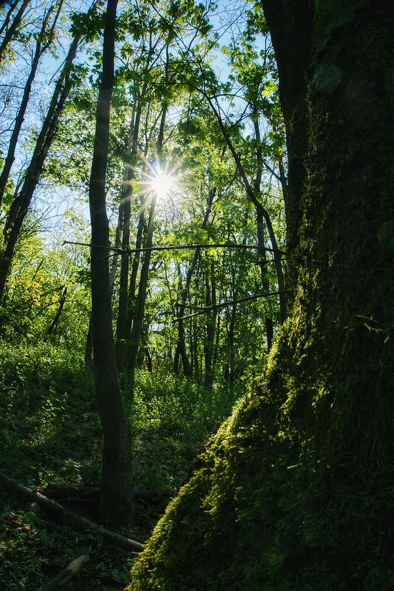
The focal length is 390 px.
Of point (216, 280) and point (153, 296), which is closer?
point (216, 280)

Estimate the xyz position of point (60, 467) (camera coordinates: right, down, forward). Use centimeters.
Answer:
(-256, 323, 724)

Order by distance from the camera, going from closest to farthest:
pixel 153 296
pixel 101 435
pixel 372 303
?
pixel 372 303 < pixel 101 435 < pixel 153 296

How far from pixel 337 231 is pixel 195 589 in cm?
144

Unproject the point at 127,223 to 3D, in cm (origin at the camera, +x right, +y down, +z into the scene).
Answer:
(-330, -340, 1825)

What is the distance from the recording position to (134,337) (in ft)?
53.7

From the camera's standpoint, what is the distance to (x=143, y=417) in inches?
448

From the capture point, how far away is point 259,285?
20125mm

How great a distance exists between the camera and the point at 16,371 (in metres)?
11.3

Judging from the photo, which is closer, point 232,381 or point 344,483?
point 344,483

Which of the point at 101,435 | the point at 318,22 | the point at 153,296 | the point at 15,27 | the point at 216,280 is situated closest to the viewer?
the point at 318,22

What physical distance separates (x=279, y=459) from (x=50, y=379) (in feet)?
39.0

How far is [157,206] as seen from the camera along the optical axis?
21.0 m

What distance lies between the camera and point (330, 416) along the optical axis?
4.25 ft

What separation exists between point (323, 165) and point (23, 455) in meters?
7.53

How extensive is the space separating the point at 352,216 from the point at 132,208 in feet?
79.3

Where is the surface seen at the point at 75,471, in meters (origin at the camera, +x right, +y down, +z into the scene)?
(-2.23, 3.24, 7.11)

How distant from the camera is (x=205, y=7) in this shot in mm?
7902

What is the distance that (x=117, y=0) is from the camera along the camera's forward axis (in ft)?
21.3

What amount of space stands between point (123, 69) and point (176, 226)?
1836 cm

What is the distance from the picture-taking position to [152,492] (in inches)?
278

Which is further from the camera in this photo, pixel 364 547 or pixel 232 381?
pixel 232 381

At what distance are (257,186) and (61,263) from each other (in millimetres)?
27163
